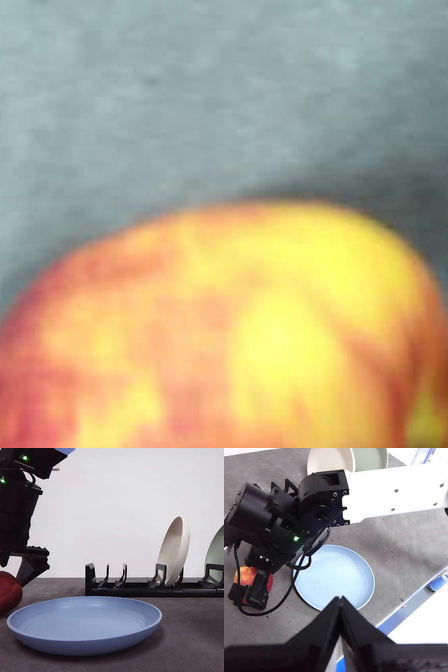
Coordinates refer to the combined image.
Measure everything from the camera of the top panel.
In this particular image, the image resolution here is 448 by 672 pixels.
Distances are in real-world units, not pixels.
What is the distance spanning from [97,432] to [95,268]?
2.9 centimetres

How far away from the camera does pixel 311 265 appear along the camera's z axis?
0.380 ft

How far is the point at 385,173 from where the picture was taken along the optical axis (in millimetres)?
166

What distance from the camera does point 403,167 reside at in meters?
0.166

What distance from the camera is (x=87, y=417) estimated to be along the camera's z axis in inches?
4.05

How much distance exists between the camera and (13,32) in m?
0.167

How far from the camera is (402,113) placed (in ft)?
0.547

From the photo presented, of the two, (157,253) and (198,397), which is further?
(157,253)

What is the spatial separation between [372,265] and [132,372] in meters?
0.035

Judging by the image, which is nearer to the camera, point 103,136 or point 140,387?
point 140,387

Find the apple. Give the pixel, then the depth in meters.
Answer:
(235,432), 0.098 meters

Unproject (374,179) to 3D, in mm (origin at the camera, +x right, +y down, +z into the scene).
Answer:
(27, -8, 166)

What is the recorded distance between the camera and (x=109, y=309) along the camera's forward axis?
114 mm

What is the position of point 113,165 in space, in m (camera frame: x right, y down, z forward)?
(-0.020, -0.011, 0.165)

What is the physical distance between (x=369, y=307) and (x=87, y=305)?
1.37 inches

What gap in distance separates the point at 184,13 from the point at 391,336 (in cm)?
8.0

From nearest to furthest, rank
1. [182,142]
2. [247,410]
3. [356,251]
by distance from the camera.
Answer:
[247,410]
[356,251]
[182,142]

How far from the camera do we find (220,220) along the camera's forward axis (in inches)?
5.09
